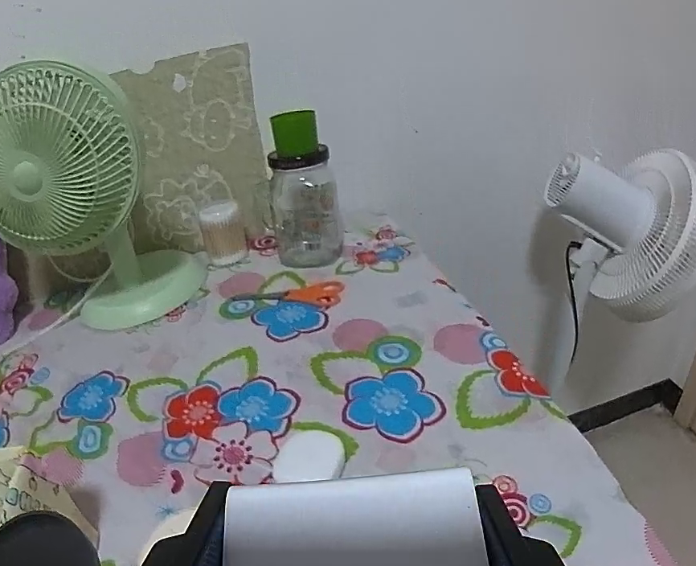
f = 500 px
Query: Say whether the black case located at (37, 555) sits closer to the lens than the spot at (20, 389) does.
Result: yes
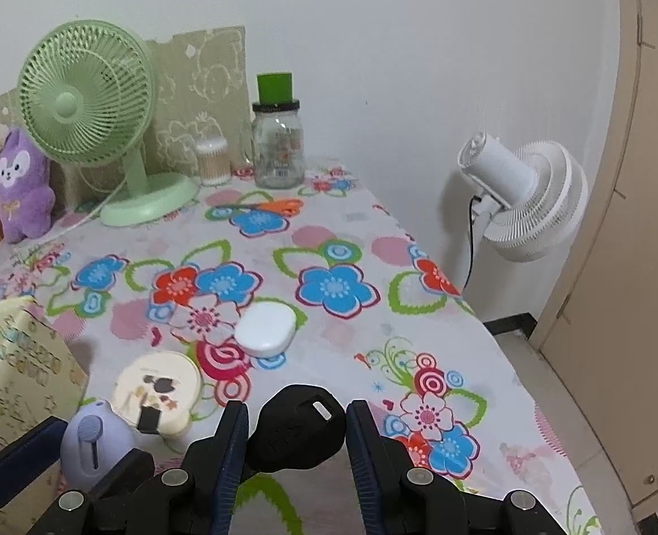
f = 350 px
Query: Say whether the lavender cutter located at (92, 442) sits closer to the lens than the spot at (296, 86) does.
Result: yes
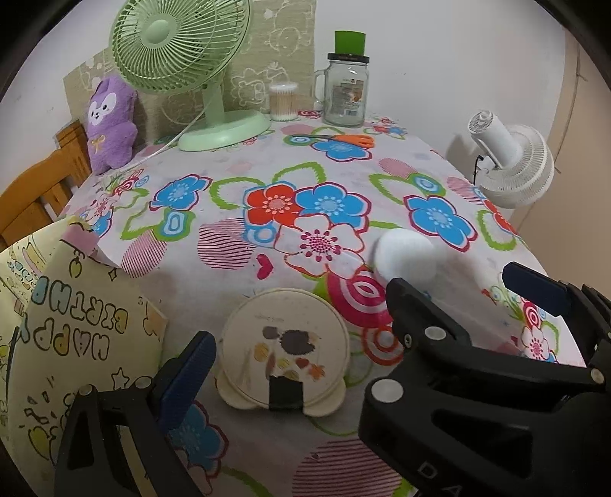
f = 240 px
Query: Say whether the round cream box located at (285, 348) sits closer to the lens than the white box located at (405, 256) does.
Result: yes
